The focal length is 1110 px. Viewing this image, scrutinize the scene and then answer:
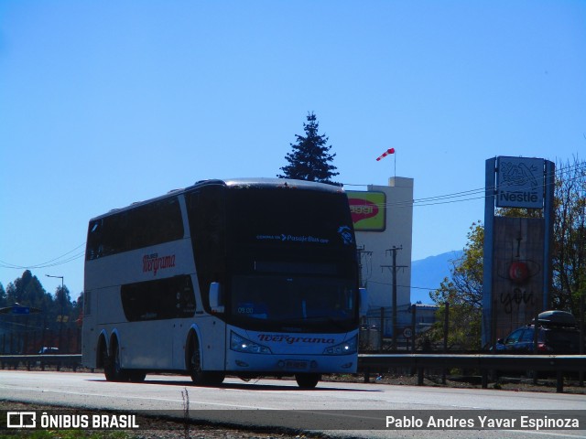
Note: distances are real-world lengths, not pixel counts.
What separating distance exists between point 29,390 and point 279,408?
6571 millimetres

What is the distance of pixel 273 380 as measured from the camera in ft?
91.5

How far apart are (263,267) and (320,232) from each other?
1.35m

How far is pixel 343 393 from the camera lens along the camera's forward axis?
1802 centimetres

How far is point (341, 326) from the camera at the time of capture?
2139 cm

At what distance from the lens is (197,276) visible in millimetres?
22203

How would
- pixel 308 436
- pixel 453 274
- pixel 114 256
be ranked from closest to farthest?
1. pixel 308 436
2. pixel 114 256
3. pixel 453 274

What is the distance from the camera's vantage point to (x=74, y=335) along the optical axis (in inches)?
2057

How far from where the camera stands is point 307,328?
21.1m

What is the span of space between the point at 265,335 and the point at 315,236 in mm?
2148

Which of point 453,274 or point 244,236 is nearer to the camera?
point 244,236

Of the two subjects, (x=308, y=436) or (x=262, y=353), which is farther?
(x=262, y=353)

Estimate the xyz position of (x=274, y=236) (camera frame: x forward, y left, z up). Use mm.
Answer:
(21219, 359, -324)

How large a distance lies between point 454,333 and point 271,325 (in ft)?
121

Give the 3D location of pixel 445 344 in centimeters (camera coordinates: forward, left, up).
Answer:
(2684, -369, -303)

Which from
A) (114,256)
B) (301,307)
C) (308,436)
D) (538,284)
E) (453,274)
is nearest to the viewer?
(308,436)

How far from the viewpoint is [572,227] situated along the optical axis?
56812 mm

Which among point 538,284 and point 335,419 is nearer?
point 335,419

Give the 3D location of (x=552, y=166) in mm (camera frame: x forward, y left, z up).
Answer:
(50219, -11762, 2386)

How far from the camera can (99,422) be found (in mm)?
11539

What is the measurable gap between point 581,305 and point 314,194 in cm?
617

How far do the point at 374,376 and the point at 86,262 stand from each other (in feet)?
27.5

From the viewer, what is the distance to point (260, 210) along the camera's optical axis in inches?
838
